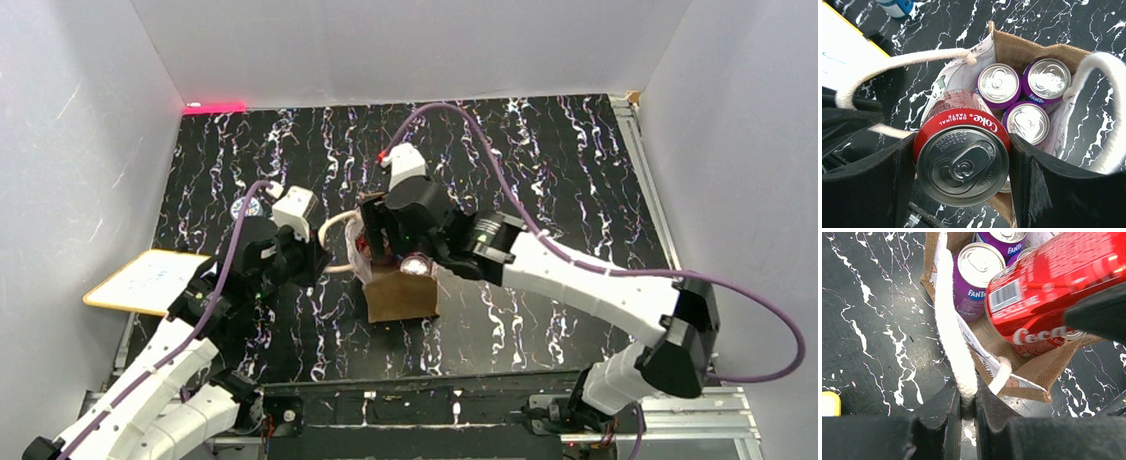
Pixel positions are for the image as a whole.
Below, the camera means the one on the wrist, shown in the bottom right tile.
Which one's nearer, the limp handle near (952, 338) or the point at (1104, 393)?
The limp handle near (952, 338)
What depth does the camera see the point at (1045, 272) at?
About 13.2 cm
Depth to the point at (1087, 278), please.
About 11.1 cm
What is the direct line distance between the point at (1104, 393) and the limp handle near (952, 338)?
About 36.4 cm
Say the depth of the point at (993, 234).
About 24.8 cm
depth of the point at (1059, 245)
About 12.8 cm
